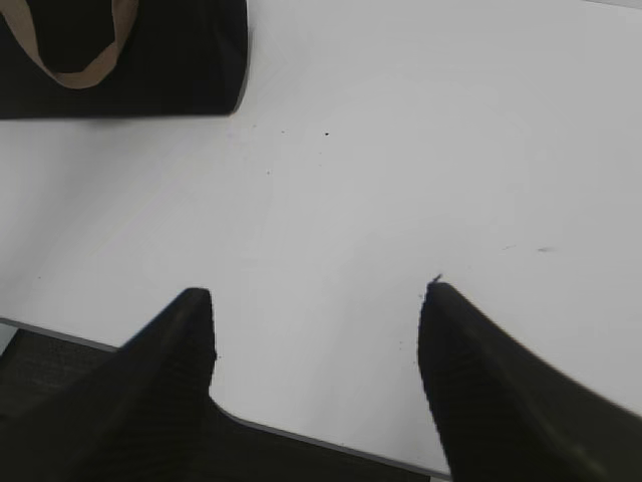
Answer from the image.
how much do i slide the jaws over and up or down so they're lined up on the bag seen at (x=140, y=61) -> left by 15.2 centimeters, up by 2.1 centimeters
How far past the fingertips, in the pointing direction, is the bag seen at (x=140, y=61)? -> 37.0 centimeters
